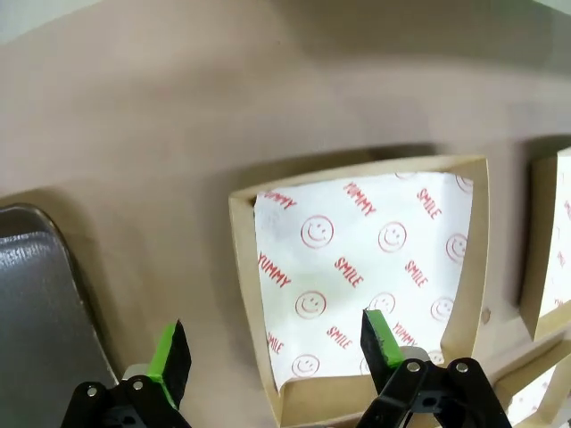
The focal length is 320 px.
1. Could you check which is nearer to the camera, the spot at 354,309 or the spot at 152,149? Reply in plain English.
Between the spot at 354,309 and the spot at 152,149, the one that comes first in depth is the spot at 152,149.
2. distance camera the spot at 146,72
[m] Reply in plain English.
The spot at 146,72 sits 0.147 m from the camera.
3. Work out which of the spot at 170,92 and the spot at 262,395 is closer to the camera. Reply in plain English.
Depth-wise, of the spot at 170,92 and the spot at 262,395, the nearer is the spot at 170,92.
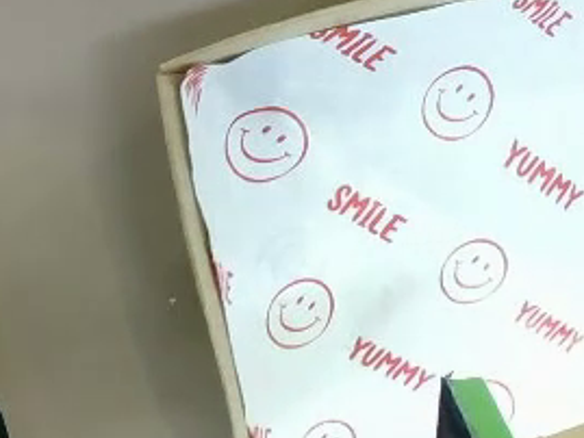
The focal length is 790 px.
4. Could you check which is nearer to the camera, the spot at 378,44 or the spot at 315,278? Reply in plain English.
Between the spot at 378,44 and the spot at 315,278, the one that comes first in depth is the spot at 378,44.
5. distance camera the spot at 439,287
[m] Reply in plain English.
The spot at 439,287 sits 0.198 m from the camera.
